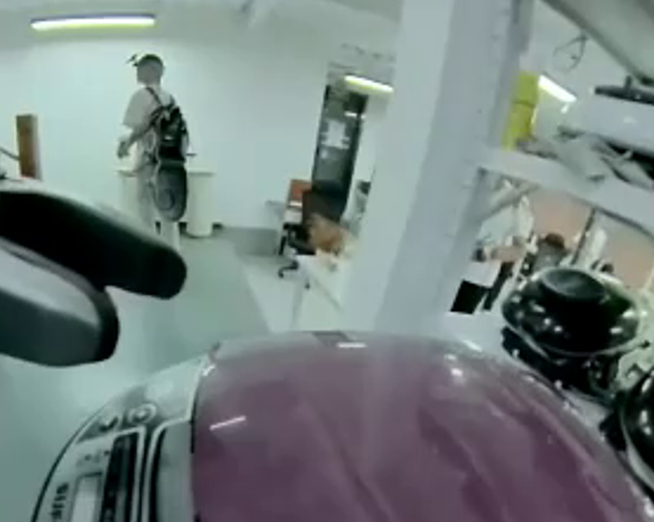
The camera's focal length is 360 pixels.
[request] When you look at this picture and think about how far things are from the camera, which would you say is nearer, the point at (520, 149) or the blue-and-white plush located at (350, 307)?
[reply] no blue-and-white plush in view
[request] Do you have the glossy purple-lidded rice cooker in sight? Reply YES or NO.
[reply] YES
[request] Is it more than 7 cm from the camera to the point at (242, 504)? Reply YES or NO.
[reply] YES
